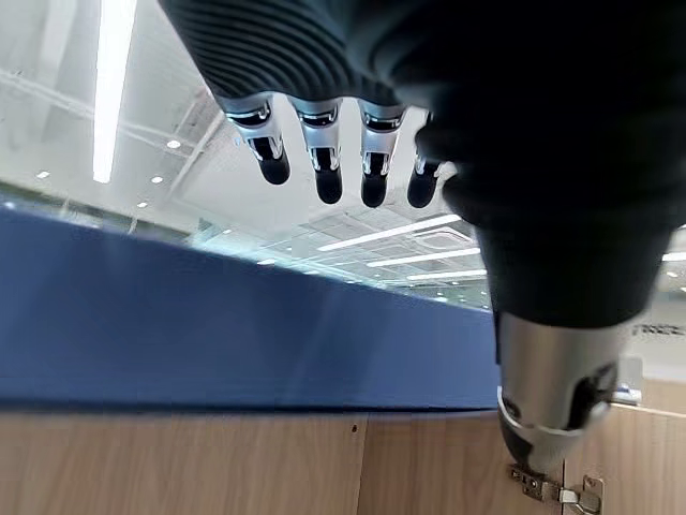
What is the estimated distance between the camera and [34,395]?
0.236 feet

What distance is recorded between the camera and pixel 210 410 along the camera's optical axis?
0.086 metres

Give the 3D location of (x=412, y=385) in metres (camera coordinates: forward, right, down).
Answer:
(0.135, 0.024, 0.044)

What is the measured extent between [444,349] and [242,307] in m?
0.085

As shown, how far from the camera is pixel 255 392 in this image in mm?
94

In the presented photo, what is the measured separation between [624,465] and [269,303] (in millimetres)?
457

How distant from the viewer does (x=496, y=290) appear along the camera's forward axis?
0.218ft

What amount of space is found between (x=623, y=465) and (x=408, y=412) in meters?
0.385

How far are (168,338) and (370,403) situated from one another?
0.231 feet

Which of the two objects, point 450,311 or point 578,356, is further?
point 450,311

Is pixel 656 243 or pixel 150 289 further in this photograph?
pixel 150 289

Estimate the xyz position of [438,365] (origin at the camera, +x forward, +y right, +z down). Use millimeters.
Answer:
(140, 36, 37)

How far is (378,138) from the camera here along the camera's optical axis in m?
0.143

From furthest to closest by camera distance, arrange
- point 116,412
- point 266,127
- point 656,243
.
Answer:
point 266,127, point 116,412, point 656,243

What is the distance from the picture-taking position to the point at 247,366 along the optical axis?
0.095 metres

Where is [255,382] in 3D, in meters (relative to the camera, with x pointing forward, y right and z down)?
(0.095, -0.027, 0.030)

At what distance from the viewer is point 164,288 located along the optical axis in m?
0.086

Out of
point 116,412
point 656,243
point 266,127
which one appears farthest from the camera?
point 266,127

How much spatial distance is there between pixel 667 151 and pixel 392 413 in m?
0.113

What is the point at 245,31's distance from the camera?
7.0 cm

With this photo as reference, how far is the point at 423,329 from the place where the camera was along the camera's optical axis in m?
0.135

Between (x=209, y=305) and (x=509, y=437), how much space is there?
8.7cm
